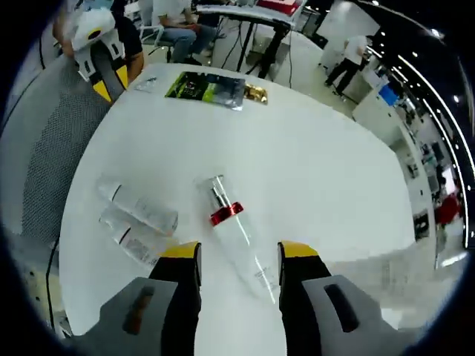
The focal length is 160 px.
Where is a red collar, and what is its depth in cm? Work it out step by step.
Position in the image: (225, 213)
Opposite edges: (210, 221), (240, 204)
Size in pixels = sqrt((240 - 210)^2 + (221 - 204)^2) = 34 px
True size ≈ 3.7 cm
Depth = focal length * true size / size in pixels = 160 * 3.7 / 34 = 17.4 cm
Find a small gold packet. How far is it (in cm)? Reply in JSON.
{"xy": [255, 93], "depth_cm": 33.0}
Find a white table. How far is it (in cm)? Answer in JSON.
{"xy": [318, 155], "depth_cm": 30.0}
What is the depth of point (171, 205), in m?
0.18
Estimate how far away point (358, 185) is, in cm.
30.9
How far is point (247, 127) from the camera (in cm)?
27.5
